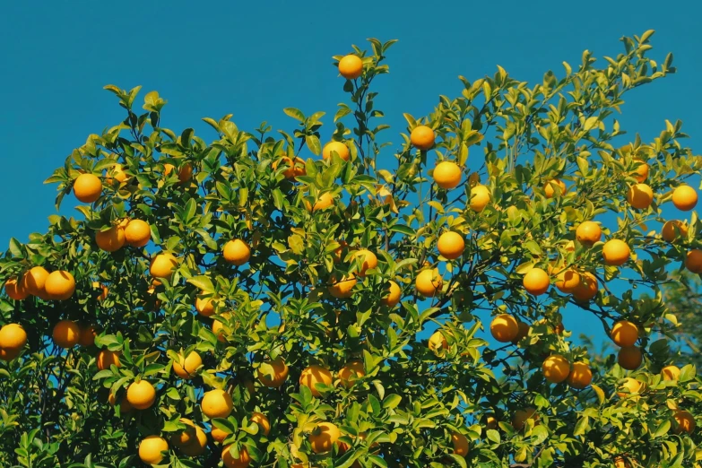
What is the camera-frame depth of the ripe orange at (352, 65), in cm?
615.2
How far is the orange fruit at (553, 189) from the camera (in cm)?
597.3
